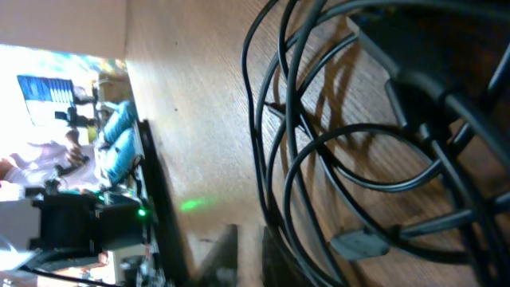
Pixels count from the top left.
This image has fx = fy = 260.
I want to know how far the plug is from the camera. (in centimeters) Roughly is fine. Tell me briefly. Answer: Close to 11 centimeters.
